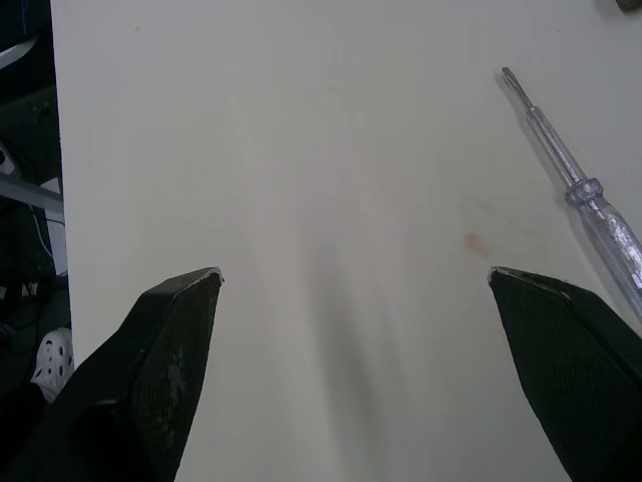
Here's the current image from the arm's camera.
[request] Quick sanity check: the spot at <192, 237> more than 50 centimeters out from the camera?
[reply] No.
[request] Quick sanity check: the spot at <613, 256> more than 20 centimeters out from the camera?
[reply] No.
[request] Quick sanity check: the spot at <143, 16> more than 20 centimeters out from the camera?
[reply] Yes.
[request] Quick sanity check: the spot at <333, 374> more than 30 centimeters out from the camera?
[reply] No.
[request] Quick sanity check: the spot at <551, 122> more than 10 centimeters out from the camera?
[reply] Yes.
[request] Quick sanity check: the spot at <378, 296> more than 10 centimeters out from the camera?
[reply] Yes.
